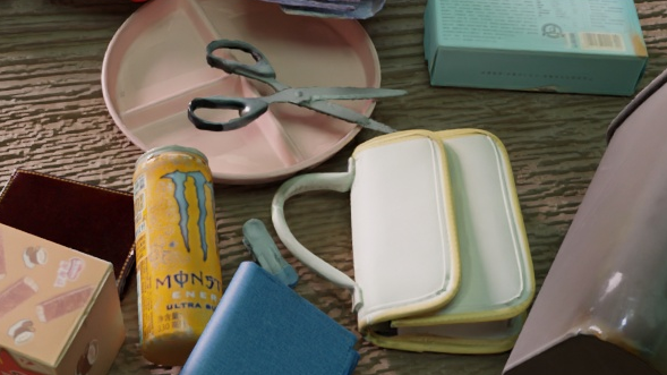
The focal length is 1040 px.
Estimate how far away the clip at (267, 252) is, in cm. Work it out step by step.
Opposite edges: (245, 221), (290, 287)
Real span ≈ 5.7 cm
Span in pixels = √((290 - 245)² + (287 - 221)²) = 80 px
Distance = focal length × real span / span in pixels = 1040 × 5.7 / 80 = 74.1 cm
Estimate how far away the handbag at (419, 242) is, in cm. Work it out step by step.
Opposite edges: (276, 234), (527, 235)
Real span ≈ 17.9 cm
Span in pixels = √((527 - 276)² + (235 - 234)²) = 251 px
Distance = focal length × real span / span in pixels = 1040 × 17.9 / 251 = 74.2 cm
